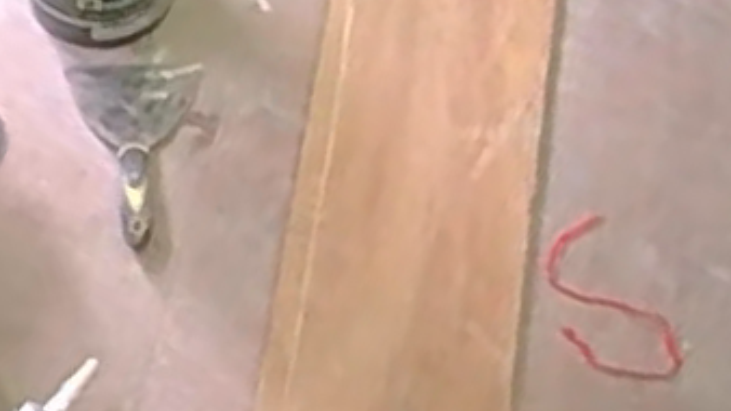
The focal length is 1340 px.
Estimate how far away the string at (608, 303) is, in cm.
135.9
